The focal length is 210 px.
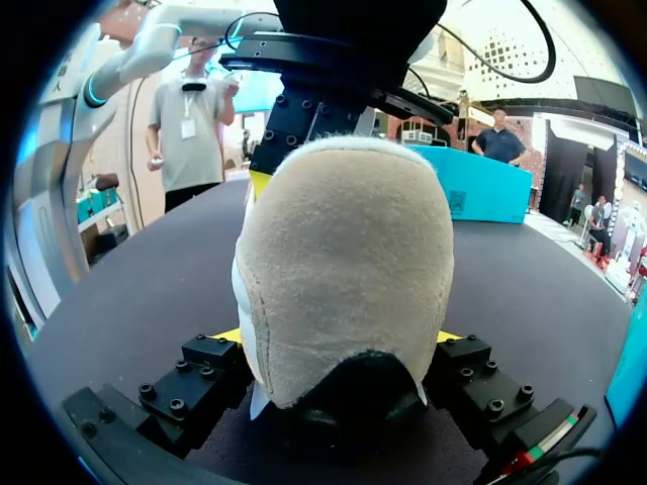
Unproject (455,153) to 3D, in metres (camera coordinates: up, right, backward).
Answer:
(0.175, 0.216, -0.319)

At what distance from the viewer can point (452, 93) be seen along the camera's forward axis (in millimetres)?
4425

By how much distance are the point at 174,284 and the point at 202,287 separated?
1.66 inches

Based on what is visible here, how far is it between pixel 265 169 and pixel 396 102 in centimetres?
7.9

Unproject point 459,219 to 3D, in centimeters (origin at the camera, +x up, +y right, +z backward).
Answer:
(5.9, 24.8, -38.1)

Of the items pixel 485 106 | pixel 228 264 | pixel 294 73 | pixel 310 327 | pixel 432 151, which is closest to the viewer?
pixel 310 327

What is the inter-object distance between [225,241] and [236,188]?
1.533 feet

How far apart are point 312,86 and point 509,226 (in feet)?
1.64

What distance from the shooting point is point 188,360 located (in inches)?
2.35

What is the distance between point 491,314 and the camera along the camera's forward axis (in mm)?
150

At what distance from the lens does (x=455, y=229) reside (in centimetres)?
33.6

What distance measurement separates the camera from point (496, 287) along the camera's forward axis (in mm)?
185

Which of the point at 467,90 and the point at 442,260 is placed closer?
the point at 442,260

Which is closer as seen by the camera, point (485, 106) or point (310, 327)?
point (310, 327)

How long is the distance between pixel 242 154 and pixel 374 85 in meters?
4.84

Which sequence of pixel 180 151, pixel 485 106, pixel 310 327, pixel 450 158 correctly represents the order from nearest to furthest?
1. pixel 310 327
2. pixel 450 158
3. pixel 180 151
4. pixel 485 106

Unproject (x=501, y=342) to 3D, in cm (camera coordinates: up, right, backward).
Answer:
(-7.5, 13.2, -12.1)

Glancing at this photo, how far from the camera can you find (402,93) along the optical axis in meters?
0.09

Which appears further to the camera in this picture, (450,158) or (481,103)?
(481,103)

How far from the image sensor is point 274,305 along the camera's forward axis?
53 mm

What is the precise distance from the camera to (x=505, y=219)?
392 mm

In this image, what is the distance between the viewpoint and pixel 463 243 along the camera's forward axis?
11.31 inches

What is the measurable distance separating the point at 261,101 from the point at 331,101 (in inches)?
58.90
